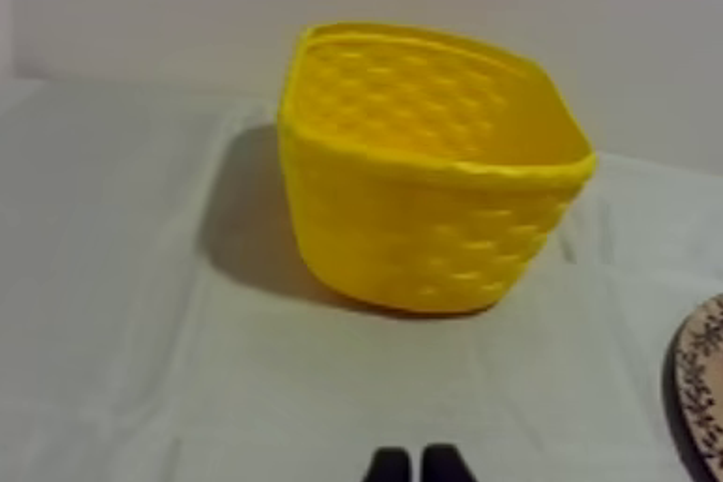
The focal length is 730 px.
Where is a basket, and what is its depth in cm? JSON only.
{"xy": [433, 173], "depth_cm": 37.2}
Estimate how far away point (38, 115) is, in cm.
58.1
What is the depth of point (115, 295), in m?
0.422
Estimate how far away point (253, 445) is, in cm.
35.5
